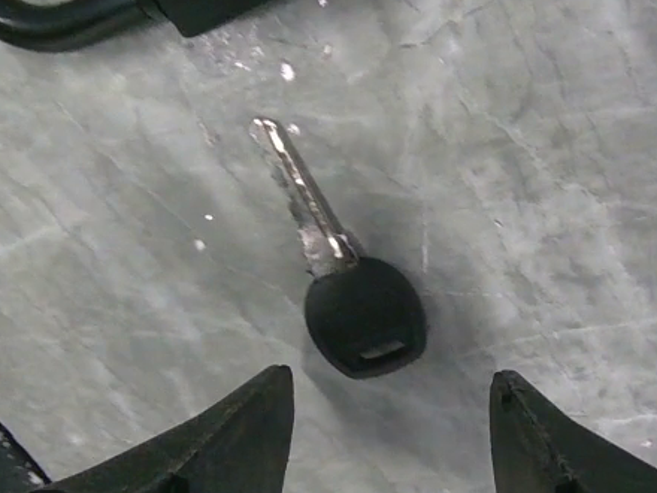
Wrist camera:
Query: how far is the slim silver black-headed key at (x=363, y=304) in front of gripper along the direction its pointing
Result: The slim silver black-headed key at (x=363, y=304): 11 millimetres.
